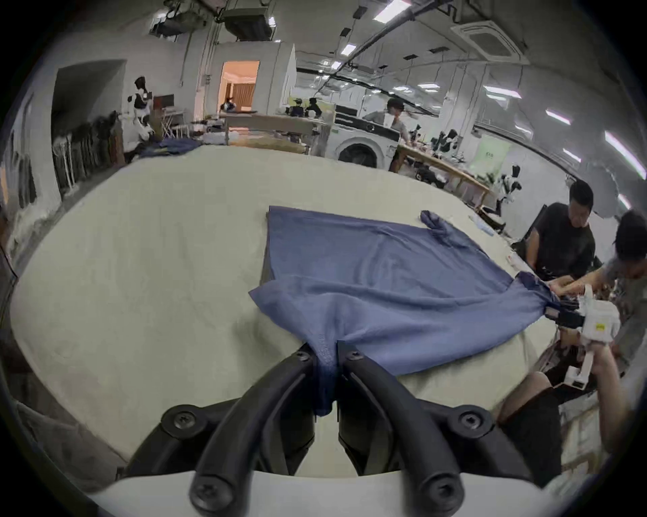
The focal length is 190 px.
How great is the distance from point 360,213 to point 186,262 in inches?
15.81

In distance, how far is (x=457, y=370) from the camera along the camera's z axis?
20.4cm

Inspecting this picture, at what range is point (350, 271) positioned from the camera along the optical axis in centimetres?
23.0

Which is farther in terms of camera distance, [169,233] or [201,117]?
[201,117]

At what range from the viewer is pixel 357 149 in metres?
1.402

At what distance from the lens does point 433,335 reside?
22.2cm

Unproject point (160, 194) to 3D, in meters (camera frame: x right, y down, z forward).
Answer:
(-0.412, -0.163, 0.352)

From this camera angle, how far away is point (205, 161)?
1.872 feet

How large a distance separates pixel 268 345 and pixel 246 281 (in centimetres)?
9.5

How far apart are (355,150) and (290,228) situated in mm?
1390

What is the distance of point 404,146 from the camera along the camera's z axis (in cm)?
142.1

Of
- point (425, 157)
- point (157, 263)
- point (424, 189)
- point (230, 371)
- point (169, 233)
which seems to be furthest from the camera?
point (425, 157)

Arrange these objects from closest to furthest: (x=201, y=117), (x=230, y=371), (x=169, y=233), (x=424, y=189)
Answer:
(x=230, y=371) → (x=169, y=233) → (x=424, y=189) → (x=201, y=117)

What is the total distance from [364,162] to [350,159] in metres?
0.127

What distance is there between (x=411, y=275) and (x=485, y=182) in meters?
5.378

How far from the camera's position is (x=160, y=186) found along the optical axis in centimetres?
38.2

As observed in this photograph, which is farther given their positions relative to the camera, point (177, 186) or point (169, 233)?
point (177, 186)

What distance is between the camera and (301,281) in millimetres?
207

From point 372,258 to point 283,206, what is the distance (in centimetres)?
22.9

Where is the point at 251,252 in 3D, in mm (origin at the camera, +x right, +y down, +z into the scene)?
(-114, -10, 288)

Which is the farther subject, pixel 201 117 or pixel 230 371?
pixel 201 117

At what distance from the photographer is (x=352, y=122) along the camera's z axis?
4.001ft

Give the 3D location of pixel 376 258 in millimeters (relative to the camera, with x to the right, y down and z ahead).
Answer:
(78, -1, 274)
